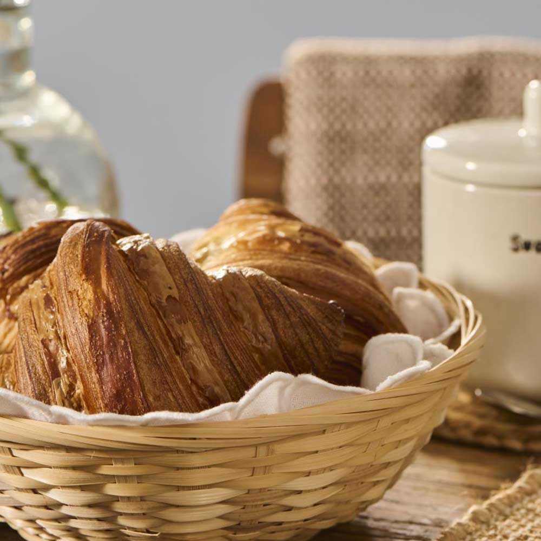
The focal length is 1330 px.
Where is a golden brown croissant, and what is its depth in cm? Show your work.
Pixel: (303, 270)
Opposite edges: (225, 212), (405, 330)
Apparent size = √((405 − 225)² + (330 − 212)²) = 215 px
Actual size ≈ 10.5 cm
Distance = focal length × actual size ÷ apparent size = 1330 × 10.5 ÷ 215 = 65.0 cm
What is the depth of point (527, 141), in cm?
69.8
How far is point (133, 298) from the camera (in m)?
0.582
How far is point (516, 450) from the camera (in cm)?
69.8
